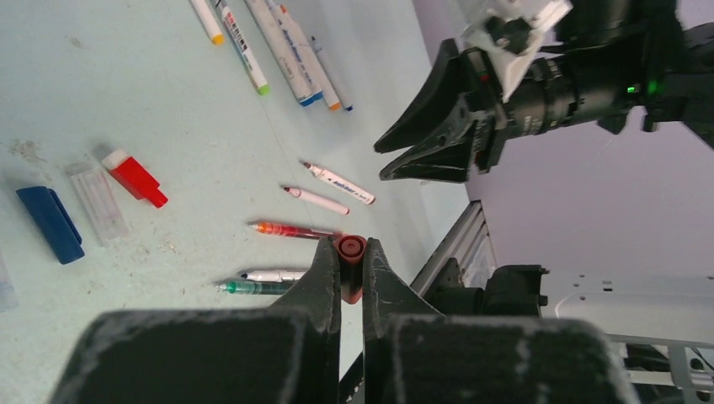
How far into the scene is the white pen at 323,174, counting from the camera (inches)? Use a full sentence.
The white pen at 323,174 has a depth from the camera of 14.0 inches.
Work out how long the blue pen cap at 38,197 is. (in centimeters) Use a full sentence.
The physical length of the blue pen cap at 38,197 comes to roughly 4.0 centimeters.
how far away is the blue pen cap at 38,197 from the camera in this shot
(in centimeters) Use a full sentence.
The blue pen cap at 38,197 sits 17.6 centimeters from the camera.
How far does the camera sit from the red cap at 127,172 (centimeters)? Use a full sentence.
The red cap at 127,172 appears at a camera distance of 21.0 centimeters.
